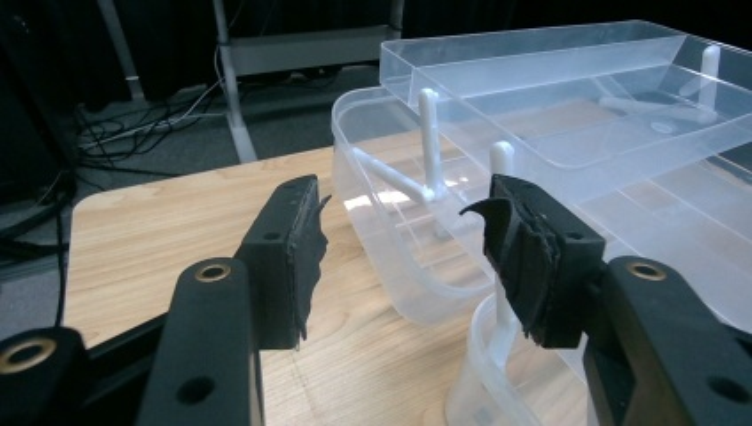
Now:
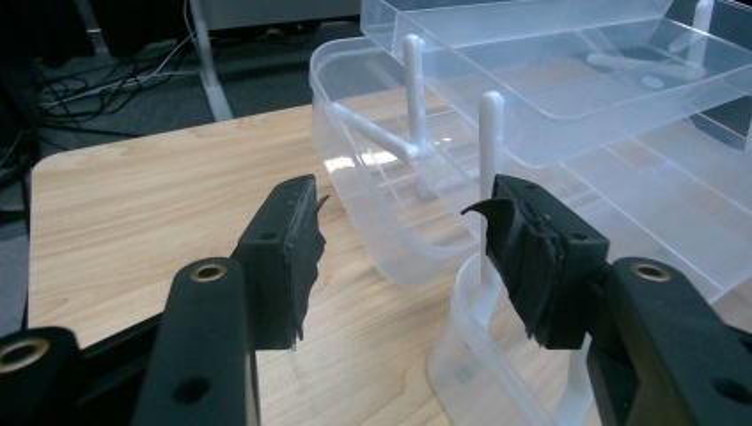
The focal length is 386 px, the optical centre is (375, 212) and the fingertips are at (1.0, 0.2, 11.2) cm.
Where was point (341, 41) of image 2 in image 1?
[360, 91]
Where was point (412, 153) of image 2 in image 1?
[428, 197]
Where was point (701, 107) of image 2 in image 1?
[716, 150]
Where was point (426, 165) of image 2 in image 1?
[442, 207]
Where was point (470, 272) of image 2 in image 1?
[487, 312]
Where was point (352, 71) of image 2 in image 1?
[371, 117]
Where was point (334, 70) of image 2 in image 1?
[354, 116]
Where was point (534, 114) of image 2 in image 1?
[543, 163]
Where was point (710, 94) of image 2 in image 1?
[724, 138]
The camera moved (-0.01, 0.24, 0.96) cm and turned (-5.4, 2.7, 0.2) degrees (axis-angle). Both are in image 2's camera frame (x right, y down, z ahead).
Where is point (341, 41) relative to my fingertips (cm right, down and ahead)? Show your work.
Match in image 1: (360, 91)
Lens distortion: small
Corrected for the turn = (360, 91) rotated by (5.4, -2.7, -0.2) degrees = (340, 49)
Disparity in y = 49 - 41 = 8 px, too small to triangulate
Depth by eye: about 29.3 cm
Right of the camera = (x - centre x) * depth / focal length = (341 - 375) * 29.3 / 386 = -2.6 cm
Down from the camera = (y - centre y) * depth / focal length = (41 - 212) * 29.3 / 386 = -13.0 cm
Offset = (right, down, depth) - fingertips = (-2.6, -13.0, 29.3) - (1.0, 0.2, 11.2) = (-3.6, -13.2, 18.1) cm
If I closed now, would that point be between the fingertips? no
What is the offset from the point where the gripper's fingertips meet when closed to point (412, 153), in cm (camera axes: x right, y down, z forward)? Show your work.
Match in image 1: (428, 197)
Lens distortion: small
Corrected for the turn = (428, 197) rotated by (5.4, -2.7, -0.2) degrees = (410, 160)
Disparity in y = 160 - 153 = 7 px, too small to triangulate
Depth by eye: about 21.4 cm
Right of the camera = (x - centre x) * depth / focal length = (412 - 375) * 21.4 / 386 = 2.1 cm
Down from the camera = (y - centre y) * depth / focal length = (153 - 212) * 21.4 / 386 = -3.3 cm
Offset = (right, down, depth) - fingertips = (2.1, -3.3, 21.4) - (1.0, 0.2, 11.2) = (1.1, -3.5, 10.2) cm
If I closed now, would that point be between the fingertips? no
